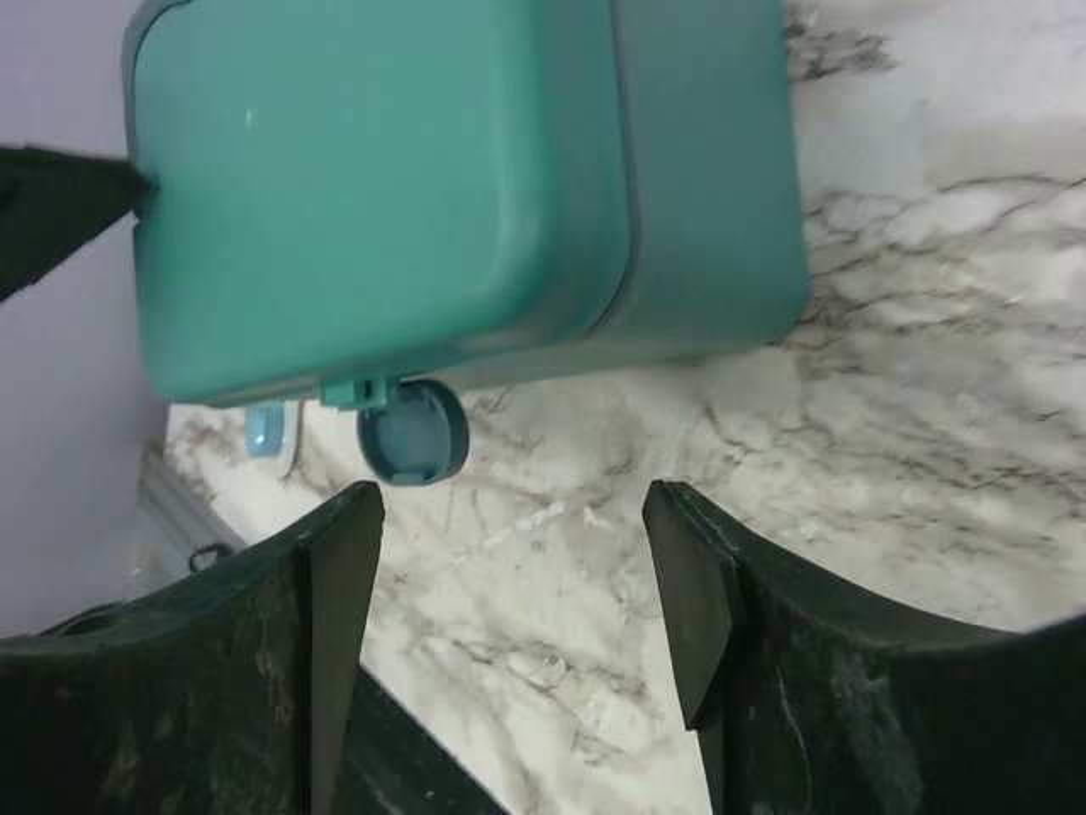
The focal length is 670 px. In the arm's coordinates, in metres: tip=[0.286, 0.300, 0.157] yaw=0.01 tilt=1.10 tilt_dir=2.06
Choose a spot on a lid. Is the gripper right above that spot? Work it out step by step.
Lid: at (413, 440)
Where the gripper would land: (769, 464)
Gap right in the image: about -0.075 m
Gap up in the image: about 0.011 m
Image right, in the arm's axes = (cos(yaw), sin(yaw)) = (cos(0.01), sin(0.01)) = (1.000, 0.010)
Image up, in the arm's axes = (-sin(yaw), cos(yaw)) = (-0.010, 1.000)
Move = gap right * image right + gap up * image up = -0.075 * (1.000, 0.010) + 0.011 * (-0.010, 1.000) = (-0.075, 0.010) m
Target = tip + move = (0.286, 0.300) + (-0.075, 0.010) = (0.211, 0.310) m
Distance to move = sqrt((-0.075)^2 + 0.010^2) = 0.076 m
Lined up (within 0.02 m)? 0.076 >= 0.02, so no
